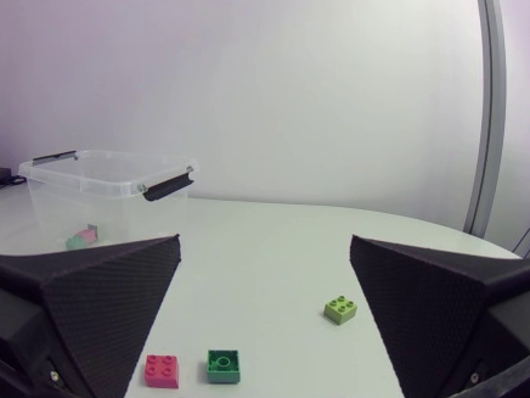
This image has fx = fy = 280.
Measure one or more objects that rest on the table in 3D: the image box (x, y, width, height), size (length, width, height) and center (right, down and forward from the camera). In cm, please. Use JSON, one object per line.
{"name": "lime green toy brick", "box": [207, 351, 34, 32], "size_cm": [3.1, 3.0, 2.3], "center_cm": [-4.2, 17.4, 24.2]}

